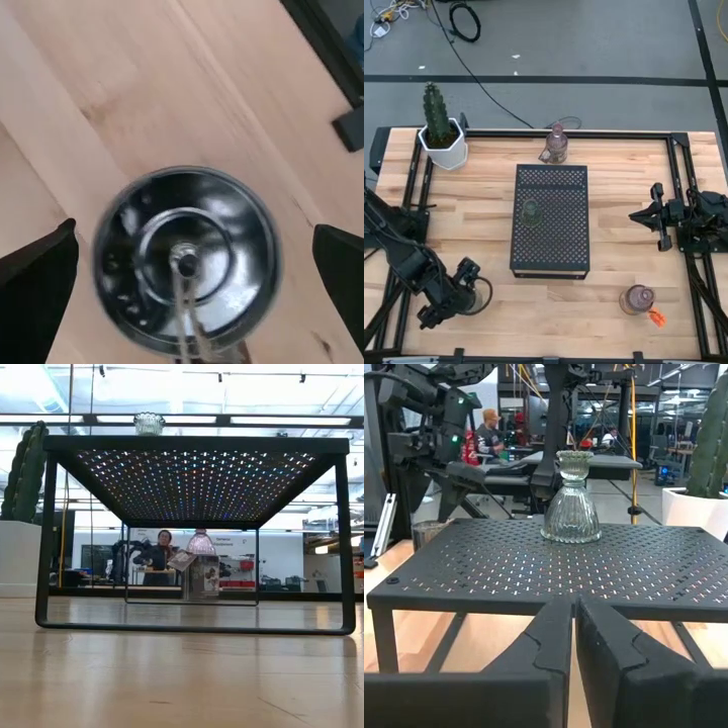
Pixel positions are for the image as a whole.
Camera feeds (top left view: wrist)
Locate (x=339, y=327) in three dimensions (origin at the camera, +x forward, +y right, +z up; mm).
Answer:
(221, 106, -98)

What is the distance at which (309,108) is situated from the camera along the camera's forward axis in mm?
223

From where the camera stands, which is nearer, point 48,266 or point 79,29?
point 48,266

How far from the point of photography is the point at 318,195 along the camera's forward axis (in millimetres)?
223

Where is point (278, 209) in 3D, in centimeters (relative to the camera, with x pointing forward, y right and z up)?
(22.0, 6.4, -1.9)

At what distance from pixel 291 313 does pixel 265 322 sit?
0.02m

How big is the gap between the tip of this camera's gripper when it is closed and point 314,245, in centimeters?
3.8

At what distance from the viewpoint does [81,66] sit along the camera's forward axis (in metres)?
0.21

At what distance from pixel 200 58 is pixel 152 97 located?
0.137 ft

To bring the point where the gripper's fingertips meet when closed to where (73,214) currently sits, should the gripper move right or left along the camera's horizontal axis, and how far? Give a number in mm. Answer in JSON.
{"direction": "left", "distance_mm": 77}

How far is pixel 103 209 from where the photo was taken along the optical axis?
0.21 metres

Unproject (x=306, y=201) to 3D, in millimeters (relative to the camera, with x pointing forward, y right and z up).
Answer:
(222, 84, -13)

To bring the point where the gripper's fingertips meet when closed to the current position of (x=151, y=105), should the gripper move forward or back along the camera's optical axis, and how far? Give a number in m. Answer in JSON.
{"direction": "forward", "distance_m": 0.105}

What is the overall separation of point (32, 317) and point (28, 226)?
0.15 meters

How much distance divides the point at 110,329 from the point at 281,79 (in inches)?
7.84

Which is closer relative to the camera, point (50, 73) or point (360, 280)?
point (360, 280)

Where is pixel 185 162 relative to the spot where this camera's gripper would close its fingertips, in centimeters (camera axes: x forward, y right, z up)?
(10.6, -0.4, 3.3)

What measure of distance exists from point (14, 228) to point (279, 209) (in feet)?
0.57

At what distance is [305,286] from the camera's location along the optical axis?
0.722 ft

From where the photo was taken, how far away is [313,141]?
22.3 centimetres

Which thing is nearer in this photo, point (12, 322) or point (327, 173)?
point (12, 322)

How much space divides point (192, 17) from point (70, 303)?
203 mm

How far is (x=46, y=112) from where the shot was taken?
0.689 feet

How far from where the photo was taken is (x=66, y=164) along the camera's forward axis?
211 millimetres

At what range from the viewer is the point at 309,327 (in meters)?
0.22
